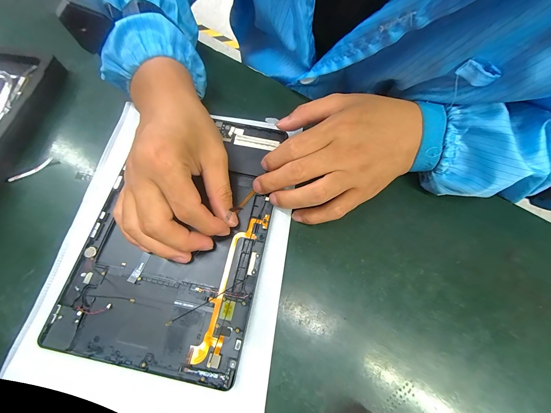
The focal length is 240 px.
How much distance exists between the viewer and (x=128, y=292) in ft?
0.656

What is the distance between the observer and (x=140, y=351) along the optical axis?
18.5 centimetres

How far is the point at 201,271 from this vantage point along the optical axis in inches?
8.23

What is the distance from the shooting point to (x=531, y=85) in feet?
0.527

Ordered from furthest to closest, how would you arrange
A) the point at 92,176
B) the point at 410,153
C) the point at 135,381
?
the point at 92,176 > the point at 410,153 > the point at 135,381

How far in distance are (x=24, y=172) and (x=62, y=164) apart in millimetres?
34

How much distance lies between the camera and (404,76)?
194mm

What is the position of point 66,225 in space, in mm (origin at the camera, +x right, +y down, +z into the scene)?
(-194, 18, 221)

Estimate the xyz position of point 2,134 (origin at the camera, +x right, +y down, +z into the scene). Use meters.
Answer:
(-0.261, -0.069, 0.227)

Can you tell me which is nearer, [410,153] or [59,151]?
[410,153]

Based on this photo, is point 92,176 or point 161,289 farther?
point 92,176

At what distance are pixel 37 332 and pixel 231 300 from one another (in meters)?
0.152

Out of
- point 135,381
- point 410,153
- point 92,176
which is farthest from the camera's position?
point 92,176

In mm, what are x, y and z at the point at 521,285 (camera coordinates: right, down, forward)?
(217, 70, 210)

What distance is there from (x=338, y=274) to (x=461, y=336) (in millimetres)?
109

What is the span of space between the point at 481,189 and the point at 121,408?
1.094 ft

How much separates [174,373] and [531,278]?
314 millimetres

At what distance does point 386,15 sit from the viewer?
164 millimetres

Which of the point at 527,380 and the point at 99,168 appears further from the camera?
the point at 99,168

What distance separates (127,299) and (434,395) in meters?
0.255

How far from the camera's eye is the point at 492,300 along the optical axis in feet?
0.669

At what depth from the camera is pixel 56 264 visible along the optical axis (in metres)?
0.208

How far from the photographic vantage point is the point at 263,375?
178 millimetres
